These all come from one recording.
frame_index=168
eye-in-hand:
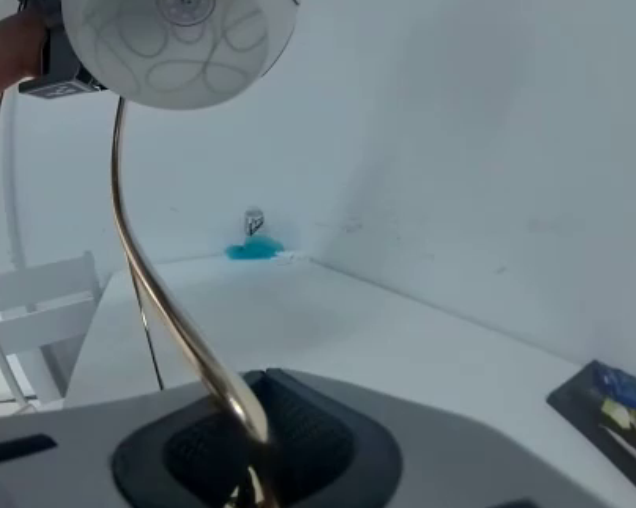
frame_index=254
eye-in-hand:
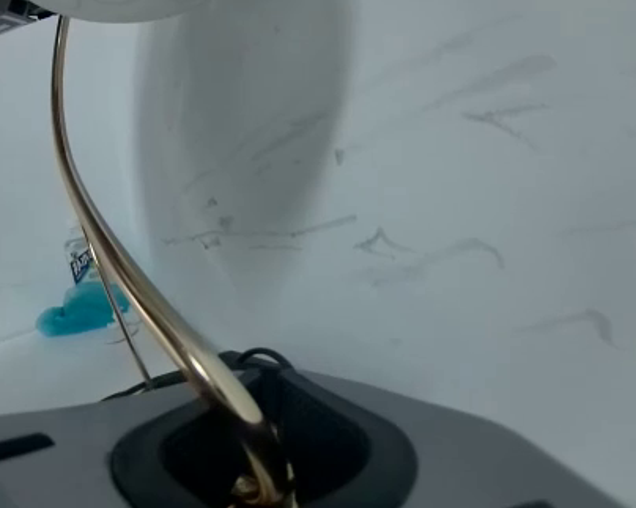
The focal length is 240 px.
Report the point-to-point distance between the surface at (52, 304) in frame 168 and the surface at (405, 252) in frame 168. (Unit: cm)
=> 89.5
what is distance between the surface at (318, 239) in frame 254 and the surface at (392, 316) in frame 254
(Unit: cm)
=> 5.1
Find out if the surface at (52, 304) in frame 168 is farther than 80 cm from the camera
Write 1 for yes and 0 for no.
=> 0
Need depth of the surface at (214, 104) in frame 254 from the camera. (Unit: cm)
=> 14.3
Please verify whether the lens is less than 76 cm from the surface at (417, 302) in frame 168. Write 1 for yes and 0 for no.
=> 1
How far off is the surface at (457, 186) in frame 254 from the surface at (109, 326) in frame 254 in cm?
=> 43.8
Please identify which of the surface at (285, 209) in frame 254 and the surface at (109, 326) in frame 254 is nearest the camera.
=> surface at (285, 209) in frame 254
